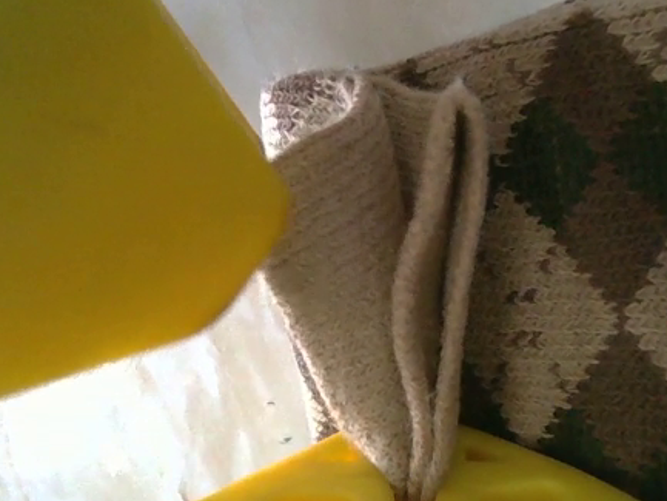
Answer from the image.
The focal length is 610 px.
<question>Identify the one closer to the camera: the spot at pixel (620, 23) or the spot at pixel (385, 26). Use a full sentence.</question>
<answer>The spot at pixel (620, 23) and the spot at pixel (385, 26) differ in depth, and the closer of them is the spot at pixel (620, 23).</answer>
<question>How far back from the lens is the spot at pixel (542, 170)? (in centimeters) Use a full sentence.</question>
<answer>By my estimate, the spot at pixel (542, 170) is 7.8cm from the camera.</answer>
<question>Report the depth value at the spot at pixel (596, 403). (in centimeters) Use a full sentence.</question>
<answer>The camera is separated from the spot at pixel (596, 403) by 7.5cm.</answer>
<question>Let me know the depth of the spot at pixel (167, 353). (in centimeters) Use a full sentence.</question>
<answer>The picture puts the spot at pixel (167, 353) at a depth of 14.4cm.</answer>
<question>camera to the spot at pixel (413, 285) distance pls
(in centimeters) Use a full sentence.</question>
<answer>The range from the camera to the spot at pixel (413, 285) is 7.2cm.</answer>
